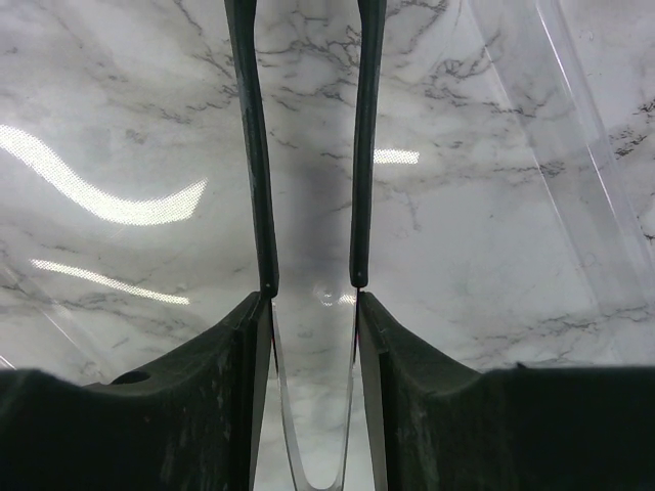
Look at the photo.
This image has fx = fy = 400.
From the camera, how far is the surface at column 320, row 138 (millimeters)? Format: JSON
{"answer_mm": 157}
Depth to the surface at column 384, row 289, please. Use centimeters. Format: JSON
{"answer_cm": 17.9}
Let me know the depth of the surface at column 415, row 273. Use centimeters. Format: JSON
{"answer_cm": 17.8}
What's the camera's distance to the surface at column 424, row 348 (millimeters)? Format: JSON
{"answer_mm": 91}
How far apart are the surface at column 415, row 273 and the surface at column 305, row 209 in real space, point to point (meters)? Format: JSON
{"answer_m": 0.056}
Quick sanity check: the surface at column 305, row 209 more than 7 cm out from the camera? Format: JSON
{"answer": true}
